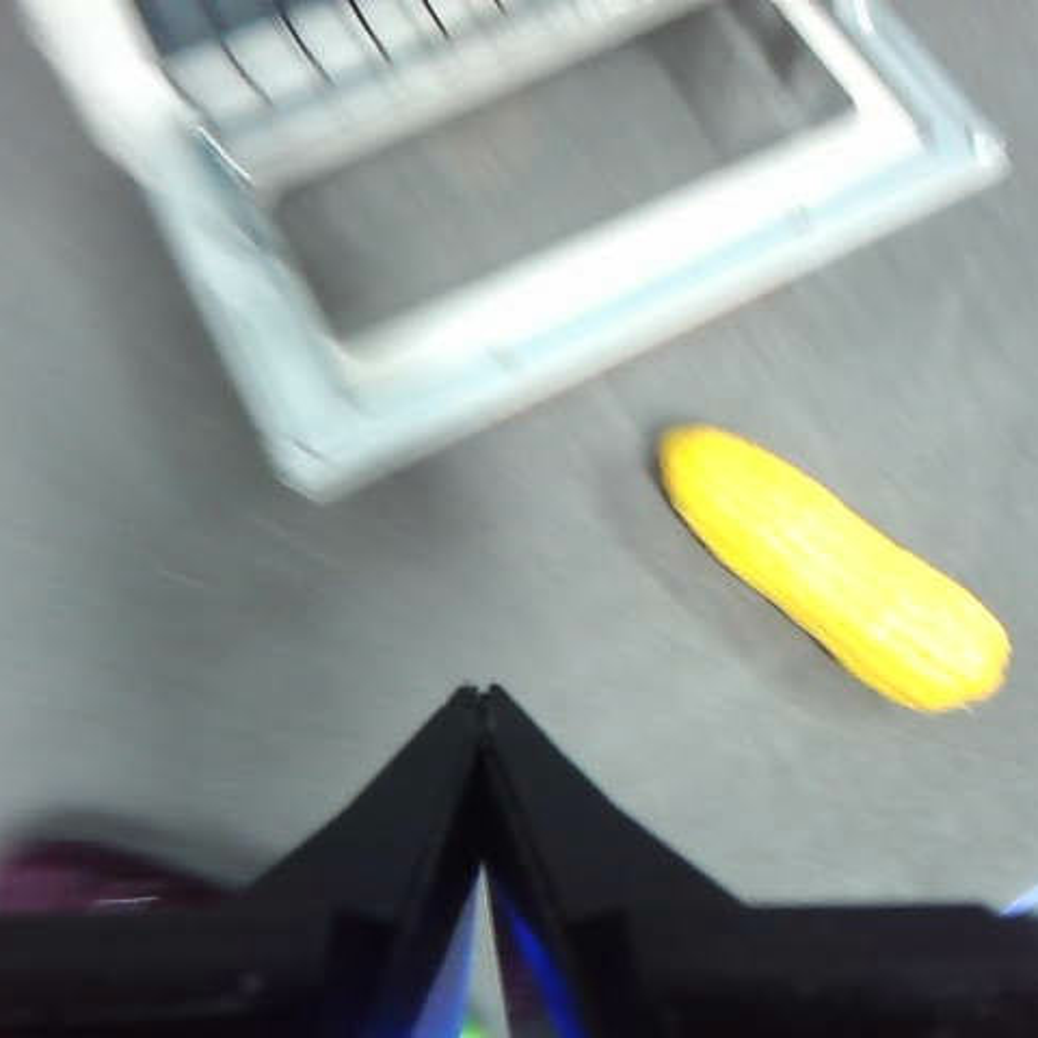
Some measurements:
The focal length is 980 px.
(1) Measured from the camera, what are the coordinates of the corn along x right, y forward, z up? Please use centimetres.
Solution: (11.7, 32.7, -1.6)
